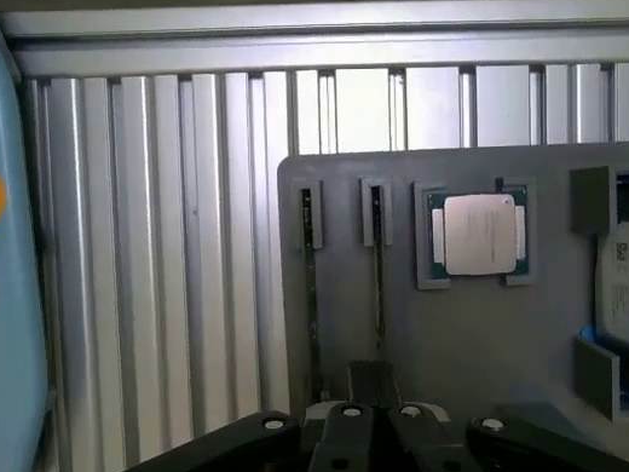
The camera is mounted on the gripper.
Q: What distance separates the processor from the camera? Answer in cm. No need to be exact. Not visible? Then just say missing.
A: 25 centimeters
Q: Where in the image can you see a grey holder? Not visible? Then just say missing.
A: x=346, y=298
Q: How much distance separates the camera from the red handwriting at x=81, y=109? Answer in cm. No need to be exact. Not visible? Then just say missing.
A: missing
